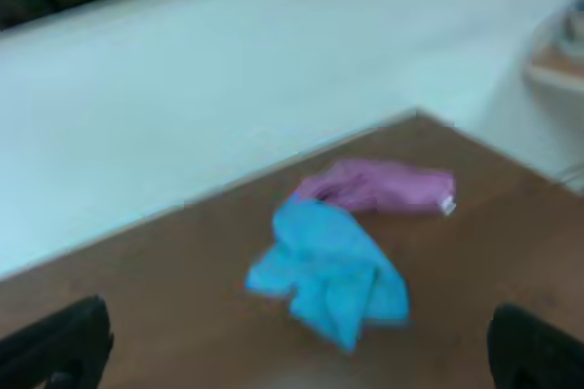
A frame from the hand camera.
**Relative to the crumpled bright blue cloth near column 331, row 268, how far left/right, up/down and forward/back is the crumpled purple cloth near column 379, row 185, using the camera's directions?**
8.5 centimetres right, then 11.6 centimetres up, then 9.5 centimetres forward

**Is the crumpled purple cloth near column 379, row 185 narrow enough to fit in the gripper, which opens to 20 centimetres? Reply YES or NO.**
YES

